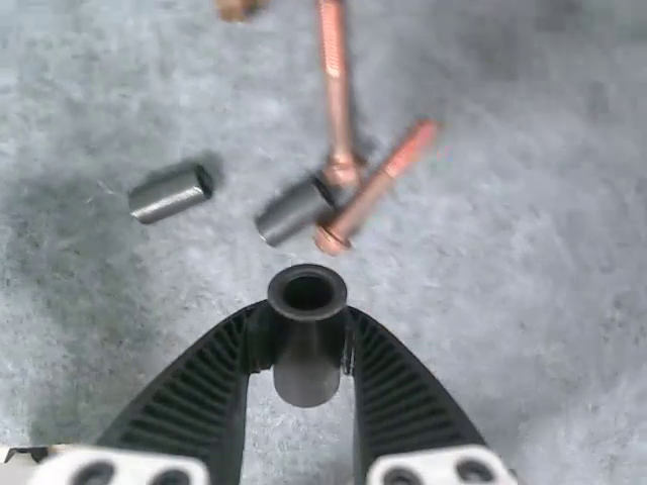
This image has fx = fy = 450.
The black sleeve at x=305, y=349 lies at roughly 4.5 in from the camera.
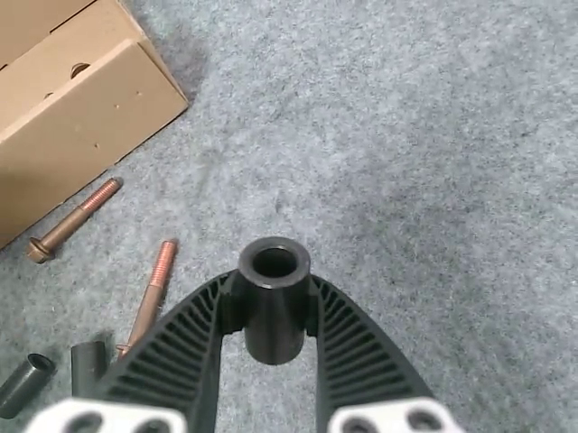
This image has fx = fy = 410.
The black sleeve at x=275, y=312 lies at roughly 4.5 in from the camera.
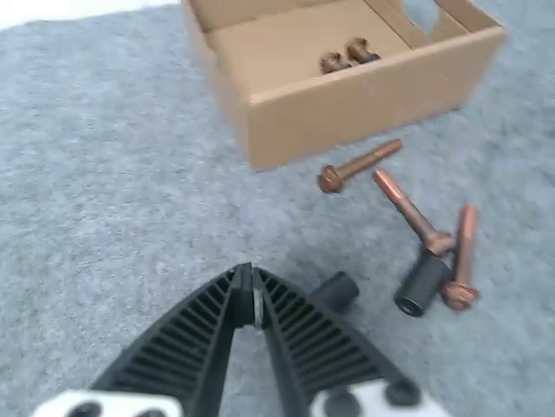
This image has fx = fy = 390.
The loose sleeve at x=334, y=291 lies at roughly 8.8 in from the camera.
